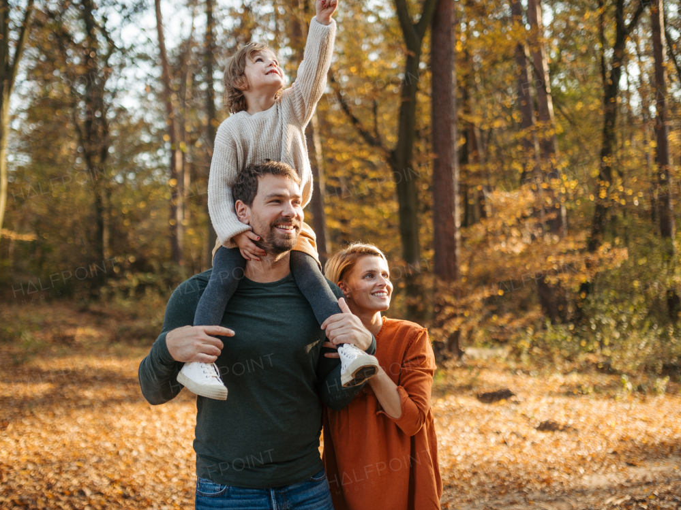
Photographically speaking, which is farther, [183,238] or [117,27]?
[183,238]

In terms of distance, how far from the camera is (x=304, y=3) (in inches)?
338

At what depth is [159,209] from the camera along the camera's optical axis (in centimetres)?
1804

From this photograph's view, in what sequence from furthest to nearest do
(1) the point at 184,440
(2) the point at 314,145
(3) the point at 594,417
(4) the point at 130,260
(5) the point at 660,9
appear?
1. (4) the point at 130,260
2. (5) the point at 660,9
3. (2) the point at 314,145
4. (3) the point at 594,417
5. (1) the point at 184,440

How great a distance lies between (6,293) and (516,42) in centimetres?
1569

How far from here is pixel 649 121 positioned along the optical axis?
1259 cm

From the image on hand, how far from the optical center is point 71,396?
754cm

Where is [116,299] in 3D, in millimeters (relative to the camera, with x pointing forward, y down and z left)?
(15126, 1295, 6541)

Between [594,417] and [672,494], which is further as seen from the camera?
[594,417]

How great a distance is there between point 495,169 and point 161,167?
12.5m

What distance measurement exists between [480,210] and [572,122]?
3.84 meters

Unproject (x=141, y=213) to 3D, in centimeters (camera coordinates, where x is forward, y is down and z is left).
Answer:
(1722, -139, 664)

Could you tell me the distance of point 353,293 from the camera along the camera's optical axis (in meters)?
2.35

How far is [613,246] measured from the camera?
515 inches

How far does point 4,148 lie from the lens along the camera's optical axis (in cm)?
988

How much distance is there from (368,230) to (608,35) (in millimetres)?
8627

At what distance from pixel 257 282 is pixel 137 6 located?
28.7 feet

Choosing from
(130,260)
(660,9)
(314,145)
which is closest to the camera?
(314,145)

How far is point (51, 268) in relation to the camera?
1633 cm

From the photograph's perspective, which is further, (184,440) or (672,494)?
(184,440)

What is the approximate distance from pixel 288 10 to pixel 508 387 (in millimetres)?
7301

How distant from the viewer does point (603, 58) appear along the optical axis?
12006 mm

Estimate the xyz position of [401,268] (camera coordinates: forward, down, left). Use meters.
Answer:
(9.22, 0.24, -1.07)
